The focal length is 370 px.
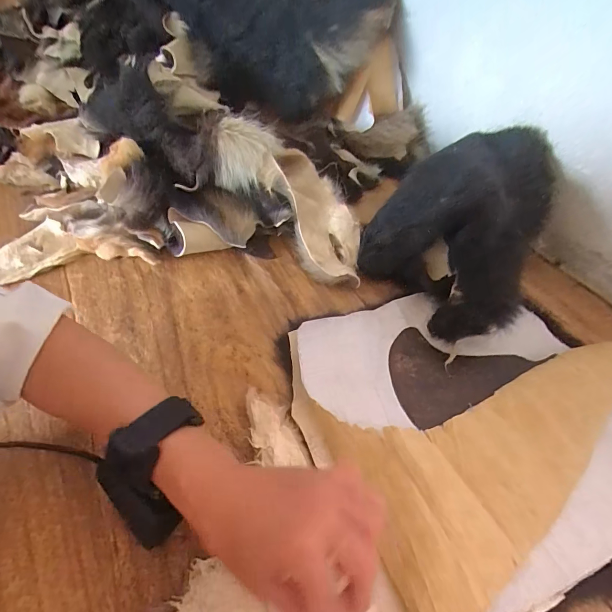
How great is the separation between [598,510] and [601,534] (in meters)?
0.02

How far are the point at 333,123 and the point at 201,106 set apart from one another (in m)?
0.21

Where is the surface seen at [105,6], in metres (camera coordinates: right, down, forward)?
(-0.337, -0.503, 0.618)

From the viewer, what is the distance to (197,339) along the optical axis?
1.268ft

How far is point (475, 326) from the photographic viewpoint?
0.37 metres

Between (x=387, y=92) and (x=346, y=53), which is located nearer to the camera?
(x=346, y=53)

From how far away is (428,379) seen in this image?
1.195 ft

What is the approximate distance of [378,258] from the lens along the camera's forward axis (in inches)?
17.29

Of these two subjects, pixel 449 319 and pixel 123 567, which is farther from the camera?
pixel 449 319

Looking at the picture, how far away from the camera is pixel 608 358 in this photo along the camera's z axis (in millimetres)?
366

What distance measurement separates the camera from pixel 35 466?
12.03 inches

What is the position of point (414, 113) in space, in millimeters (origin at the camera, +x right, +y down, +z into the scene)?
(181, -321, 615)

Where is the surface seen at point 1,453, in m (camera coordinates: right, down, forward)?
(-0.255, 0.124, 0.308)

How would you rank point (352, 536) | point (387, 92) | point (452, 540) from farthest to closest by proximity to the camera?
point (387, 92) → point (452, 540) → point (352, 536)

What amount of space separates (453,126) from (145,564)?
2.270ft

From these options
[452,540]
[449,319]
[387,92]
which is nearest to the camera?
[452,540]

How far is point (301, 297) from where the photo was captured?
43.9cm

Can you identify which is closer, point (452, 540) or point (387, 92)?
point (452, 540)

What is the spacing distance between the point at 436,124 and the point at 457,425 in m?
0.51

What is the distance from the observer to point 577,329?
0.43m

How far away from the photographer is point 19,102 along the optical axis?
0.59 metres

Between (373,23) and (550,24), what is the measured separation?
24.0 cm

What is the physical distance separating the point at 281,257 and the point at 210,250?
91 millimetres
